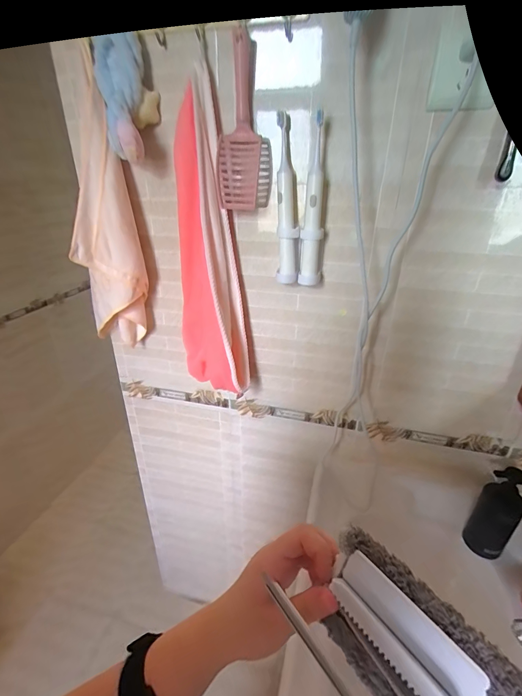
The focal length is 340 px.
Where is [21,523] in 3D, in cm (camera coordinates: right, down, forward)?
(-108.5, 79.6, 151.9)

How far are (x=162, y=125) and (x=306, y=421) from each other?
652 millimetres

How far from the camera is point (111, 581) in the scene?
1.329 metres

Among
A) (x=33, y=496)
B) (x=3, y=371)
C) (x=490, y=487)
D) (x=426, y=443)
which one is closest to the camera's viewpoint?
(x=490, y=487)

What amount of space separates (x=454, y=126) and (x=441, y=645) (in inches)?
23.34

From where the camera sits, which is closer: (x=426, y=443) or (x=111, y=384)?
(x=426, y=443)

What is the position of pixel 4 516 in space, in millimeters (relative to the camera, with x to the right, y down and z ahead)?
(-1105, 724, 1445)

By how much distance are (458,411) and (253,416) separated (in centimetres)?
43.6

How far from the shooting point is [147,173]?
1.893ft

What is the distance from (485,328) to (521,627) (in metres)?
0.438

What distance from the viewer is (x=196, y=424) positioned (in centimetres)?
86.7

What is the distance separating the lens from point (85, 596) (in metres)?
1.284

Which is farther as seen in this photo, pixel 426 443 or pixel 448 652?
pixel 426 443

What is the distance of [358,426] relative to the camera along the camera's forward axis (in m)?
0.742

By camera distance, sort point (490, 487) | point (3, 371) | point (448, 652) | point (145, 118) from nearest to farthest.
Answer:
point (448, 652) → point (145, 118) → point (490, 487) → point (3, 371)

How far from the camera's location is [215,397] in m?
0.809

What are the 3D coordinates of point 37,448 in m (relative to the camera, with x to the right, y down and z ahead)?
(-1.014, 0.459, 1.525)

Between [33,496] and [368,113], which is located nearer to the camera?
[368,113]

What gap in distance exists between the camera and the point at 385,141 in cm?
51.4

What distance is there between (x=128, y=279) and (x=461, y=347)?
2.092ft

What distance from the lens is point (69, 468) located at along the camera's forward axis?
1667mm

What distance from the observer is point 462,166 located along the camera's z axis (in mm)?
502

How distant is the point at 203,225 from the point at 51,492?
1.660 m
